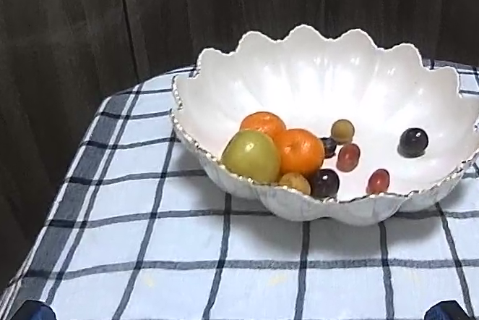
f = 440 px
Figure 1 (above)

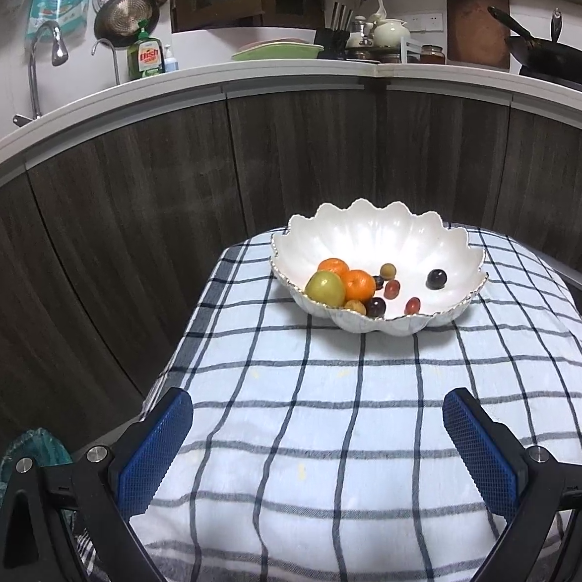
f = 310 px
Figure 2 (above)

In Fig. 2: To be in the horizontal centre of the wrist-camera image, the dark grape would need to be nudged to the left.
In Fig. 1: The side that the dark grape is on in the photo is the right.
